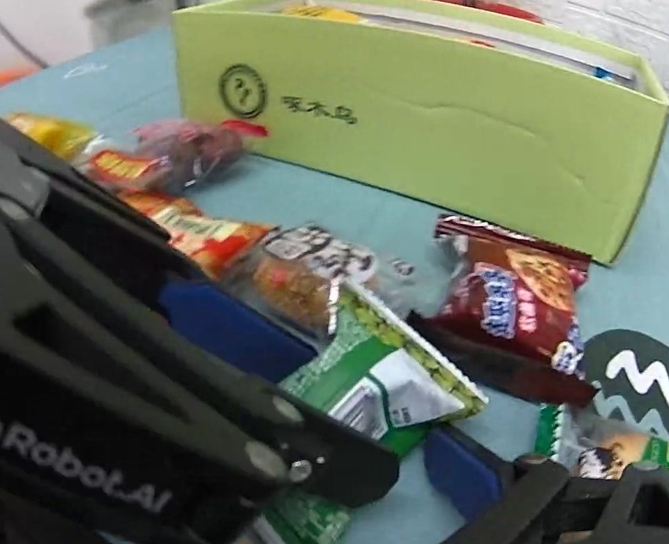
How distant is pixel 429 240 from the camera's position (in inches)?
10.29

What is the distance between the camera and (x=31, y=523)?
0.058 metres

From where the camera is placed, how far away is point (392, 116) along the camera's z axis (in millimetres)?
270

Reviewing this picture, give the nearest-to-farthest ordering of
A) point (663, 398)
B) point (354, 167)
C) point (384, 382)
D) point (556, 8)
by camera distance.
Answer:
point (384, 382), point (663, 398), point (354, 167), point (556, 8)

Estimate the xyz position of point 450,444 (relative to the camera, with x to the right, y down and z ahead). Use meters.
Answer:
(0.030, 0.043, 0.125)

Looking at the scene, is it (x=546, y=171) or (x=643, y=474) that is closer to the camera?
(x=643, y=474)

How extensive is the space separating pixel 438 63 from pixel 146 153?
0.164m

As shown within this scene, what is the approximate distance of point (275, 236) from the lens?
8.32 inches

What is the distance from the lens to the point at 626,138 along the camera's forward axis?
21.2 cm

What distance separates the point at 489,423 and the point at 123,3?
2.735 ft

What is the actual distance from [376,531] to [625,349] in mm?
142

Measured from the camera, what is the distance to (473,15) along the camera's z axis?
1.174 feet

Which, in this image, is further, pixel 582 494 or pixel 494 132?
pixel 494 132

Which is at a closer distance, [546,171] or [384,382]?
[384,382]

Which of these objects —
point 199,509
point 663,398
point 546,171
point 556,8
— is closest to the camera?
point 199,509

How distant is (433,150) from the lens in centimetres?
26.9

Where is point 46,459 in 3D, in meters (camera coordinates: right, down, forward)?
(-0.032, 0.021, 0.050)

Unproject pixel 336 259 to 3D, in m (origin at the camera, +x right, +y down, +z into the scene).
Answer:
(0.001, -0.005, 0.199)

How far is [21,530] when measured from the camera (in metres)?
0.057

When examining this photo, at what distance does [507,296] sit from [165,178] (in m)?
0.176

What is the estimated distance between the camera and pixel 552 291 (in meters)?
0.191

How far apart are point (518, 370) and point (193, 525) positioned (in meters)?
0.143

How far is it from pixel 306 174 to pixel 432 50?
4.34 inches
